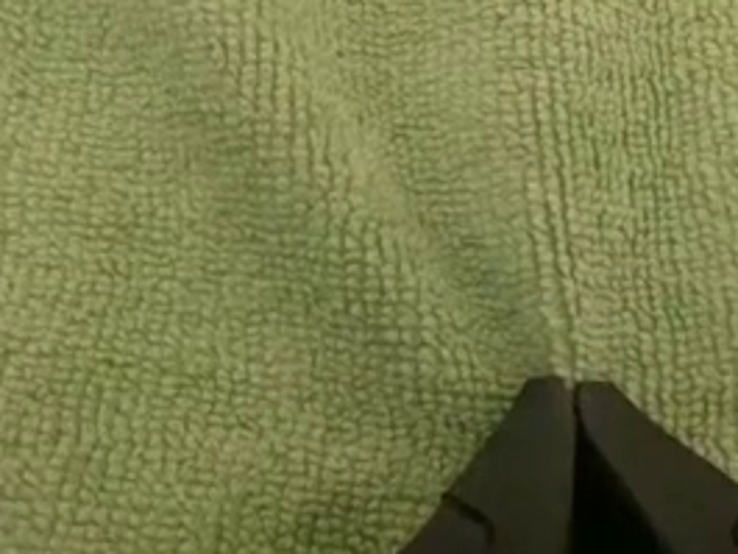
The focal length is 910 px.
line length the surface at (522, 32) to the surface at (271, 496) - 2.8 inches
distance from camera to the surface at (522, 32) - 5.0 inches
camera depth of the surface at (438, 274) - 4.6 inches
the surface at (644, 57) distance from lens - 4.9 inches
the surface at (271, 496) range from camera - 4.3 inches
